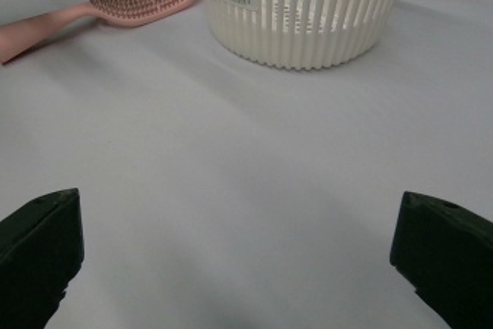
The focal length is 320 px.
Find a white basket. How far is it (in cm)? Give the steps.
Position in the image: (272, 35)
Opposite edges: (215, 34), (380, 34)
Apparent span = 380 − 215 = 165 px
Physical span ≈ 12.4 cm
Distance = focal length × physical span / apparent span = 320 × 12.4 / 165 = 24.0 cm
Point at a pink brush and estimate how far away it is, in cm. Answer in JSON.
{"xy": [9, 40], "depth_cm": 29.2}
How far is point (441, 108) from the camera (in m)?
0.195
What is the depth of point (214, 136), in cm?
20.6
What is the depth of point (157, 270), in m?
0.155
